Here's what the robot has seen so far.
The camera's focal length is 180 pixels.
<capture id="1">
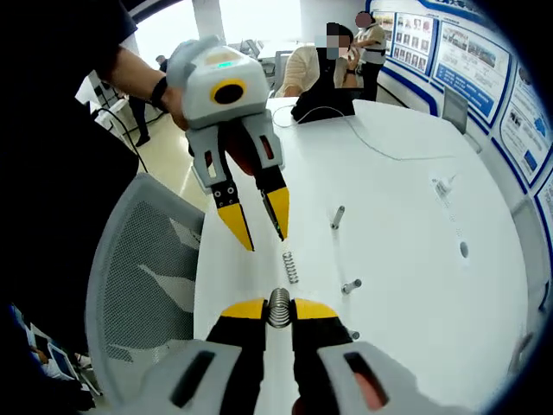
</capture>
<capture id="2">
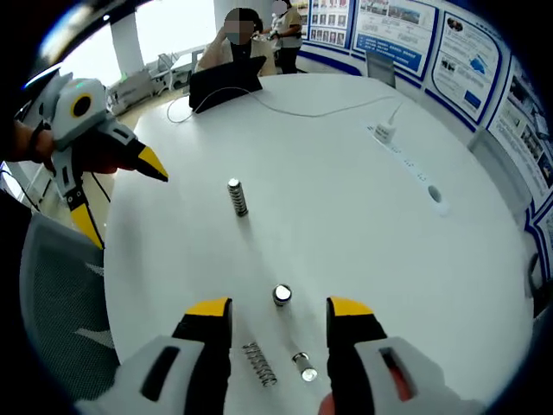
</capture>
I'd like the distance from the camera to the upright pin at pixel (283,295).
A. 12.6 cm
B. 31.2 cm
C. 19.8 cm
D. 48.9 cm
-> A. 12.6 cm
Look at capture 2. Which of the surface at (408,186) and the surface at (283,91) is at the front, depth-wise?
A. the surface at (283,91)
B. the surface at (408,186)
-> B. the surface at (408,186)
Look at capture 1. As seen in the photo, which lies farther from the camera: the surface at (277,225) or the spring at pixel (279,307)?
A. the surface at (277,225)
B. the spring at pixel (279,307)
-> A. the surface at (277,225)
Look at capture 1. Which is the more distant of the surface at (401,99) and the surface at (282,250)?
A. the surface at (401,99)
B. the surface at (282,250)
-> A. the surface at (401,99)
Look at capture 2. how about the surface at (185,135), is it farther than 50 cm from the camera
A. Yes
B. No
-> B. No
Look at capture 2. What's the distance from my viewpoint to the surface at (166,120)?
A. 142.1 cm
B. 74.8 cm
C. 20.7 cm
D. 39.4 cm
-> D. 39.4 cm
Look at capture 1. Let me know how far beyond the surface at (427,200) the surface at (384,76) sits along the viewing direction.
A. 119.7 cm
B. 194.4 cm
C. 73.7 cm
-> B. 194.4 cm
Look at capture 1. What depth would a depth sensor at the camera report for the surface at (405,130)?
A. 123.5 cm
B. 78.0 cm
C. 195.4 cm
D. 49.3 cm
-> D. 49.3 cm
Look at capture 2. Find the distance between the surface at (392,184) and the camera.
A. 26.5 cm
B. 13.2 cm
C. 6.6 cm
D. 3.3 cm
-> A. 26.5 cm
